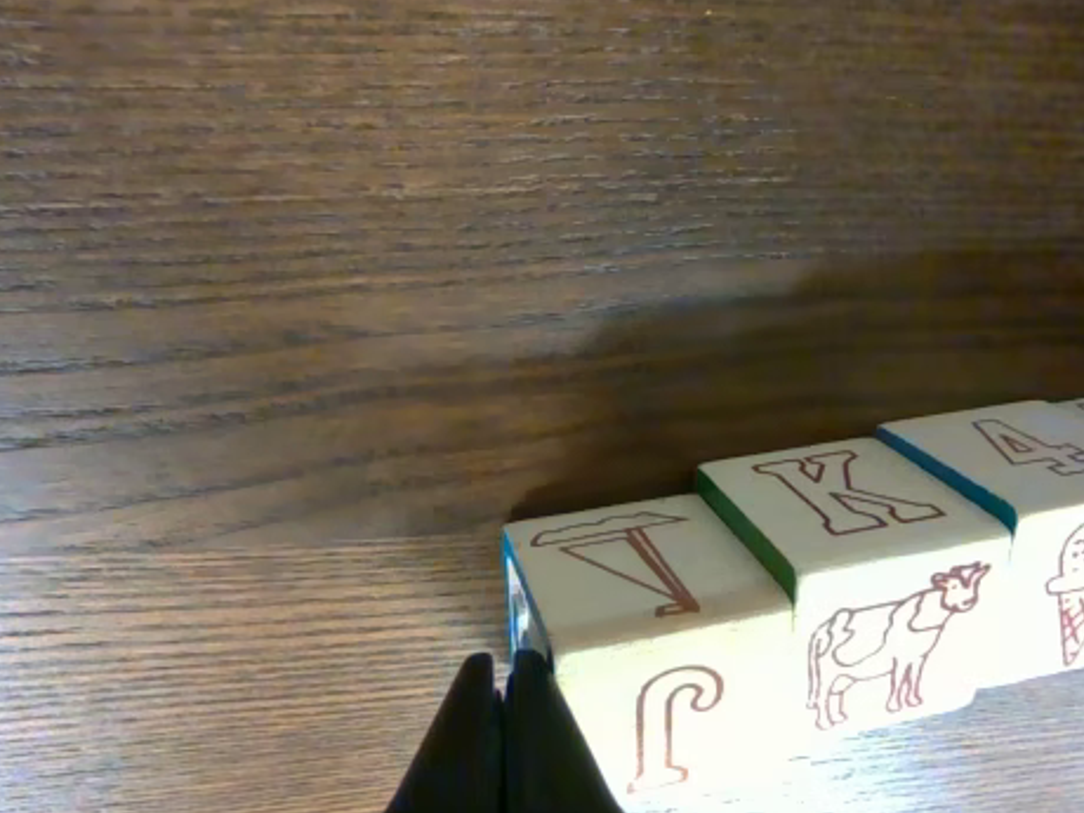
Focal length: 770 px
If the image were rotated by four quarter turns, would the cow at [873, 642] sit on the right or left?
=> Right.
Trimming one side off the image so that the cow stays in, which side goes, the left or right?
=> Left.
